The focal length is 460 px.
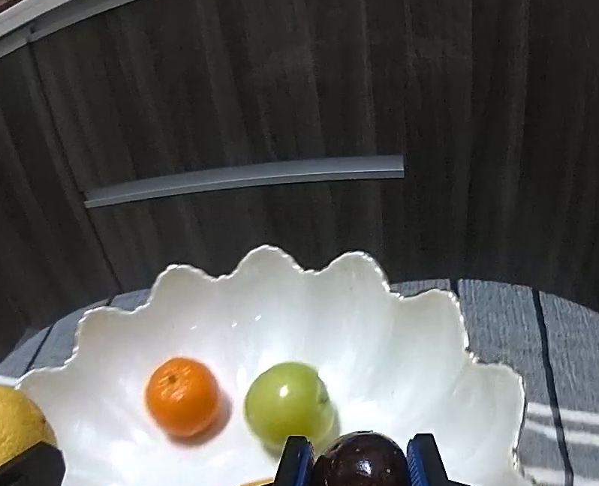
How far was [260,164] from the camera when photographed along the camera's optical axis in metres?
0.735

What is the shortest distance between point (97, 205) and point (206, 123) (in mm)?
282

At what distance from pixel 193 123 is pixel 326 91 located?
21.5 centimetres

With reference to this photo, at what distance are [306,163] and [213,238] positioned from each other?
22.4cm

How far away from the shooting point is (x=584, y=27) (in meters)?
0.506

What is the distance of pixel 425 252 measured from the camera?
76.7cm

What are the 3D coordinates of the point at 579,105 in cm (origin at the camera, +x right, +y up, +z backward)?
(39.6, 22.1, -57.1)

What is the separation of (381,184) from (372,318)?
479mm

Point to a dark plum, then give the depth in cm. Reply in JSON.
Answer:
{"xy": [359, 484], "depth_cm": 9.8}

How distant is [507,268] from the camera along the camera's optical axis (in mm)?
751

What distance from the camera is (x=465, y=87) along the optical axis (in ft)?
1.980

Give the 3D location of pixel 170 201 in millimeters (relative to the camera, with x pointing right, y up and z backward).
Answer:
(-226, 78, -794)

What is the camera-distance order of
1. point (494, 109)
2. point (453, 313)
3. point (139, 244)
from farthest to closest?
point (139, 244) > point (494, 109) > point (453, 313)

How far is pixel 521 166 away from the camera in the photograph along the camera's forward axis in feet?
2.127

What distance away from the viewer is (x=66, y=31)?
64.0cm

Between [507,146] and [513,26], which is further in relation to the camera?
[507,146]

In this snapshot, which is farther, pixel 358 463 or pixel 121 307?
pixel 121 307

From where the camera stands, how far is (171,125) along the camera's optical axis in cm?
71.9
